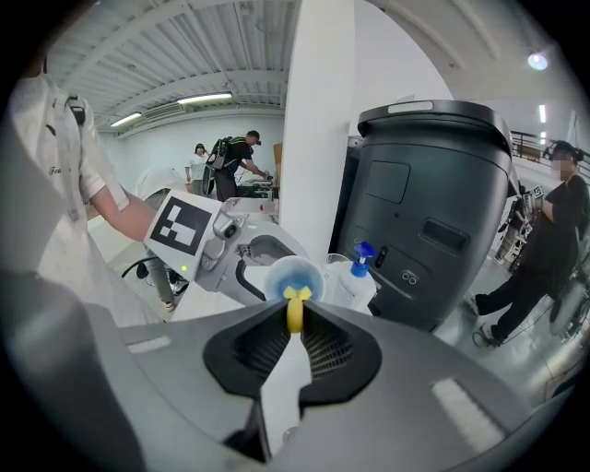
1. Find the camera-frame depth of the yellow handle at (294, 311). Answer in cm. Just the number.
9.4
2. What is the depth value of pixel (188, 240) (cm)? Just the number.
12.1
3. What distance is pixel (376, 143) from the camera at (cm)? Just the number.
40.4
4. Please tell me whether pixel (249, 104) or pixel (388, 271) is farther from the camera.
pixel (249, 104)
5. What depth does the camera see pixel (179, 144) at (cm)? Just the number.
269.1
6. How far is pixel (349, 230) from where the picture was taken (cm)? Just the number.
59.1
